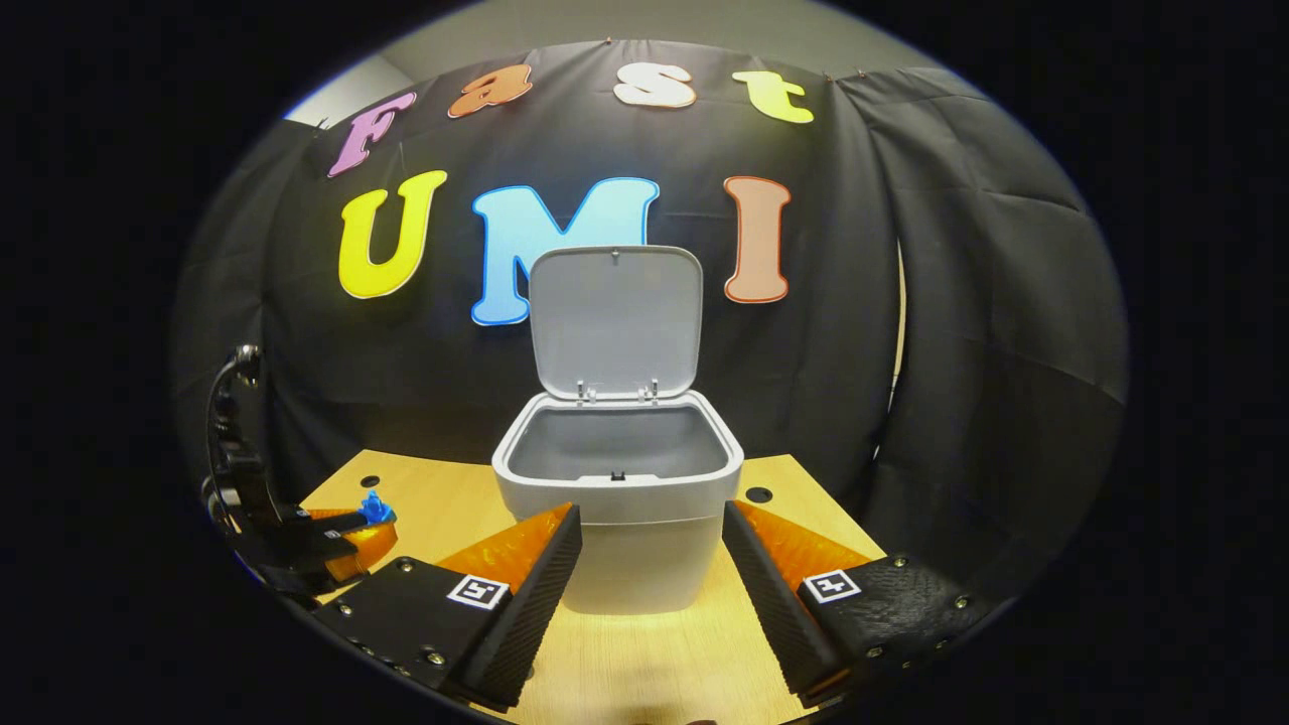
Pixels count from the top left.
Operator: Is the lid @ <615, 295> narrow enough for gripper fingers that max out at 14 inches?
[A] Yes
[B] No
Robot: A
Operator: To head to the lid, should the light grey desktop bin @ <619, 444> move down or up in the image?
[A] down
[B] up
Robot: B
